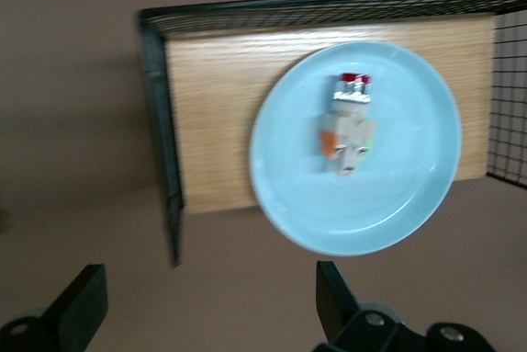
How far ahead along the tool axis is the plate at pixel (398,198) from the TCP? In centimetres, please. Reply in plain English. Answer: Along where the gripper points, the separation between its tips and the plate at pixel (398,198) is 17.1 centimetres.
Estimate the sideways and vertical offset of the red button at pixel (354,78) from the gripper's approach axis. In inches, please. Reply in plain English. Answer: To line the gripper up with the red button at pixel (354,78) in its own frame, it should move 4.4 inches right and 3.9 inches up.
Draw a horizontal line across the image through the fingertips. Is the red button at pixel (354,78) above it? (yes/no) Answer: Yes.
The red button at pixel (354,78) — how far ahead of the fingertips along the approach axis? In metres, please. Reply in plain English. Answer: Measured along the approach axis, the fingertips are short of the red button at pixel (354,78) by 0.148 metres.
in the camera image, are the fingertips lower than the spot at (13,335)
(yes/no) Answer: No.
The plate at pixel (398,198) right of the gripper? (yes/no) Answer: Yes.
